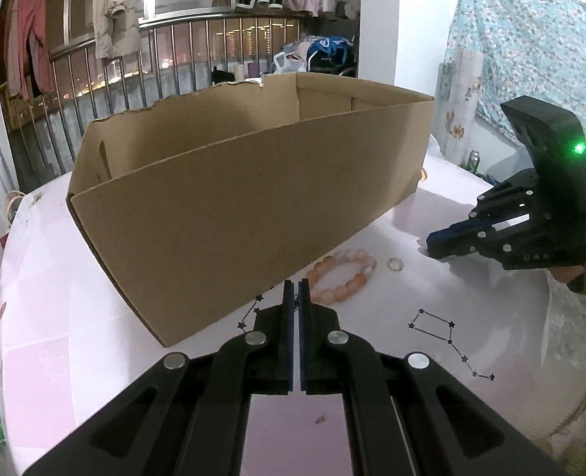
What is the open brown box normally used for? Storing or carrying things.
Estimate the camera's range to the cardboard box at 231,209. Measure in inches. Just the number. 4.7
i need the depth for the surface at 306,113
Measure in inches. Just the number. 14.4
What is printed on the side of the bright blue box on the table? The box on the table is plain brown, not bright blue, and no print is visible on its side.
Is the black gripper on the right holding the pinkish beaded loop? No, it isn't.
